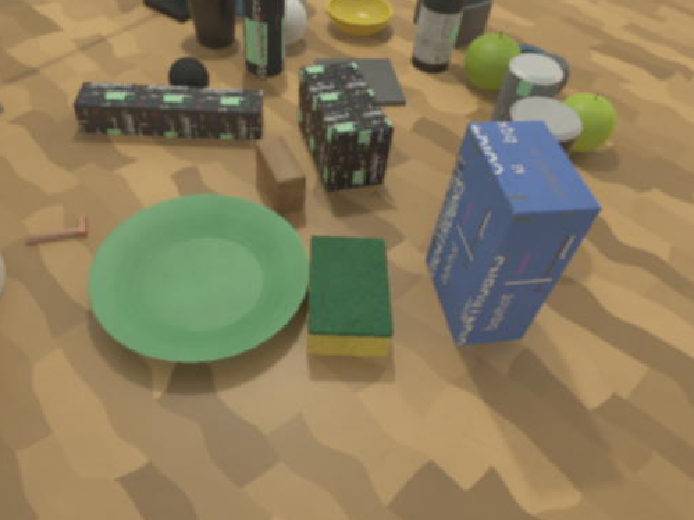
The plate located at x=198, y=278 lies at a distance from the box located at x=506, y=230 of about 28 cm.
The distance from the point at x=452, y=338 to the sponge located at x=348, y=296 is 10 cm.
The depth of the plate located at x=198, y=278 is 51 cm.
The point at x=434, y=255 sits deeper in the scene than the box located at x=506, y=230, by 14 cm.
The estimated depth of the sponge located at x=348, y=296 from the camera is 47 cm.
